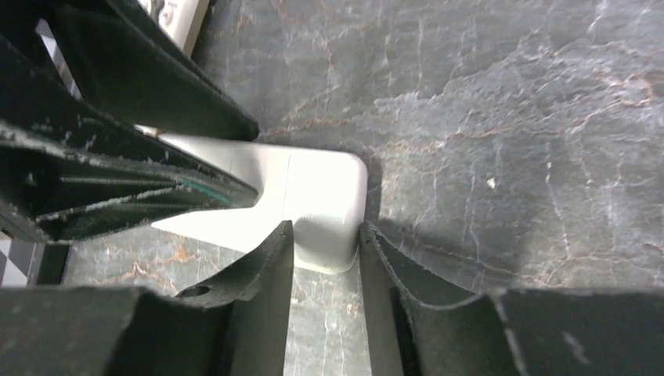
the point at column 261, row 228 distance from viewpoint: 6 in
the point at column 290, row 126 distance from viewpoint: 7 in
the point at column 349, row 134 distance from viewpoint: 6 in
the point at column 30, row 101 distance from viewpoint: 3 in
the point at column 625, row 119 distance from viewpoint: 4 in
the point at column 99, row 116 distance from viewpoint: 4 in
